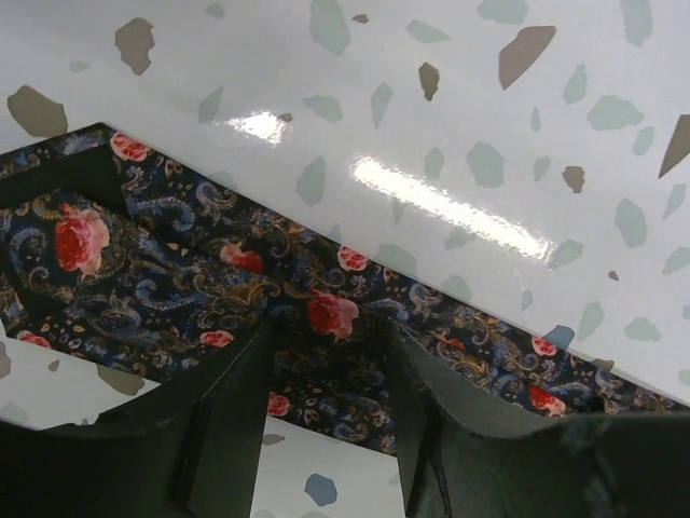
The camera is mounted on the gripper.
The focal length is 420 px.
Range to the surface at 325,62?
1) 8.7 cm
2) 14.3 cm
=> 2
The surface at 413,381 from the surface at 72,313, distance?
1) 26.3 cm
2) 119.9 cm
3) 56.1 cm
4) 12.3 cm
=> 4
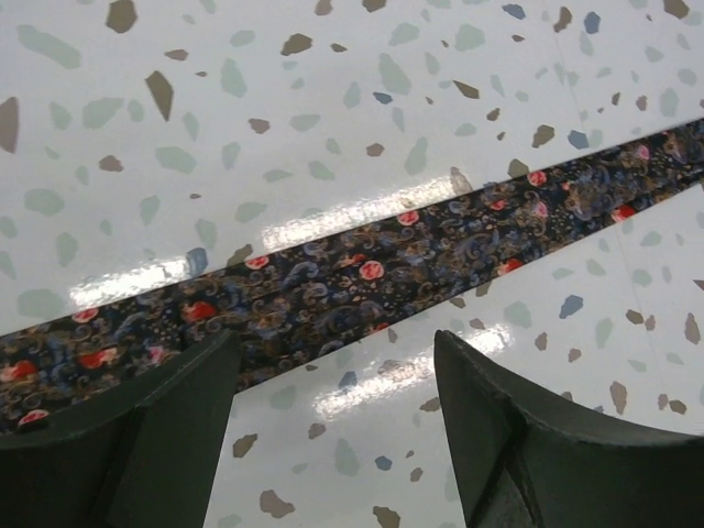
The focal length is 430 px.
Range to the surface at 437,173?
1) 25.3 cm
2) 163.8 cm
3) 87.9 cm
4) 47.2 cm
=> 1
The surface at 437,173 from the surface at 532,44, distance?
1) 4.2 cm
2) 6.8 cm
3) 17.9 cm
4) 11.0 cm
=> 4
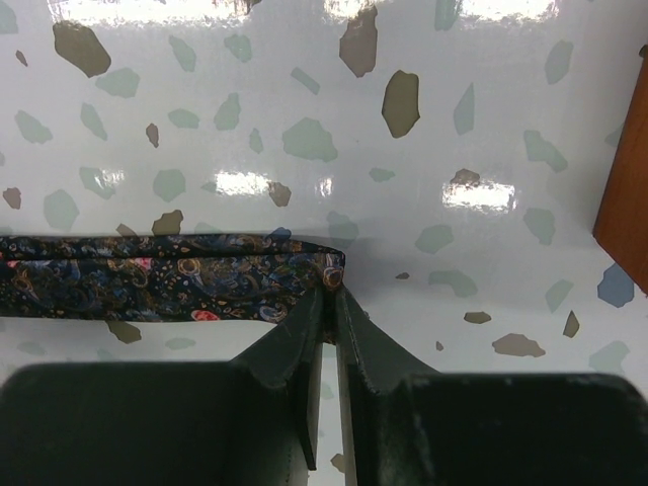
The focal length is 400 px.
Range to the surface at 450,411?
1) 1.6 cm
2) 3.2 cm
3) 6.2 cm
4) 0.8 cm
=> 2
The surface at 148,61 from the surface at 582,248, distance?
1) 9.4 cm
2) 51.6 cm
3) 16.6 cm
4) 29.3 cm
=> 3
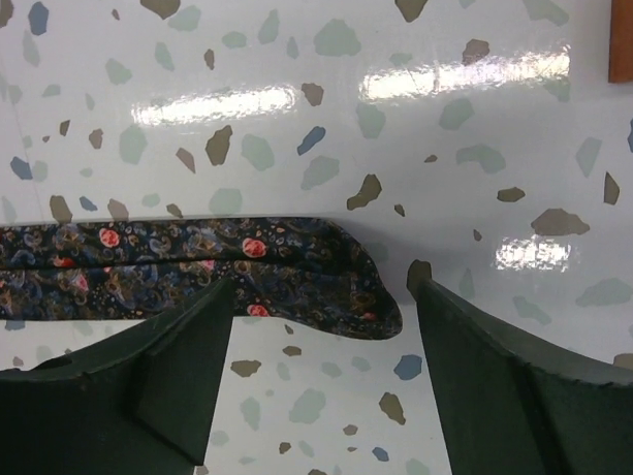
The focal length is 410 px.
Range to the surface at 470,448?
1) 9.4 cm
2) 14.3 cm
3) 21.7 cm
=> 1
The surface at 320,132 from the surface at 383,67, distance?
1) 3.8 cm
2) 7.2 cm
=> 1
